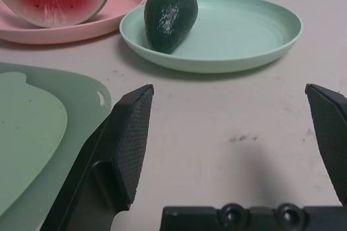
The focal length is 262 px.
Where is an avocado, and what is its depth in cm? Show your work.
Location: (170, 15)
Endpoints: (145, 5), (191, 28)
Size in the image = √((191 − 145)² + (28 − 5)²) = 51 px
True size ≈ 5.1 cm
Depth = focal length × true size ÷ size in the image = 262 × 5.1 ÷ 51 = 26.2 cm
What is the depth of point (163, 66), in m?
0.246
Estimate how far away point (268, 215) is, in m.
0.060
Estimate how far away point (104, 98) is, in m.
0.206
